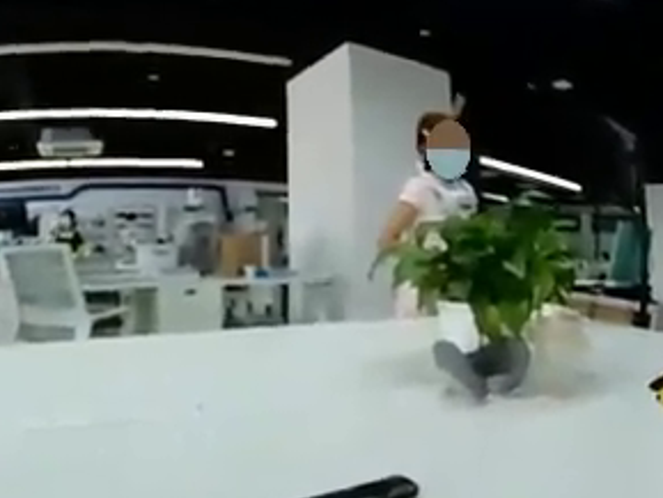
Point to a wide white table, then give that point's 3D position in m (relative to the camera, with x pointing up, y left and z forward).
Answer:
(154, 418), at (-0.218, 0.224, 0.567)

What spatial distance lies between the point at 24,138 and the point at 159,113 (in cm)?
151.5

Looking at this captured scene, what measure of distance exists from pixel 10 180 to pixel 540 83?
17.065ft

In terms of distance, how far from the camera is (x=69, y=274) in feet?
6.05

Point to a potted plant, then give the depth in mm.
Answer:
(492, 281), 779 mm

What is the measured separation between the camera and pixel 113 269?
123.68 inches

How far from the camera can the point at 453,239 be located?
2.746 feet

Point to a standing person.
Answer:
(437,200)

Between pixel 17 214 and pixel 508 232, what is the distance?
16.505ft

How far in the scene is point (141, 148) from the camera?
4998 mm

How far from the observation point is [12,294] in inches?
76.06

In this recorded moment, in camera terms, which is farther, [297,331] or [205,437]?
[297,331]

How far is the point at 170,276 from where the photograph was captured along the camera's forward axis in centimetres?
281.0

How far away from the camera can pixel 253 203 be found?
17.524 feet

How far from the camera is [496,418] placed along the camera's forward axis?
2.013ft

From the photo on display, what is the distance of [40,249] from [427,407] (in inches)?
71.77

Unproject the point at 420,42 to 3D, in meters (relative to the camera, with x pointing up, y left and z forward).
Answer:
(1.504, -0.706, 3.291)

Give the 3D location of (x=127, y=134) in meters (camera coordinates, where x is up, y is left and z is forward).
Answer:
(1.326, 2.176, 4.910)

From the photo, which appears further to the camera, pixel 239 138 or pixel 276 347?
pixel 239 138

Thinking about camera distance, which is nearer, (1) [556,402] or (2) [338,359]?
(1) [556,402]
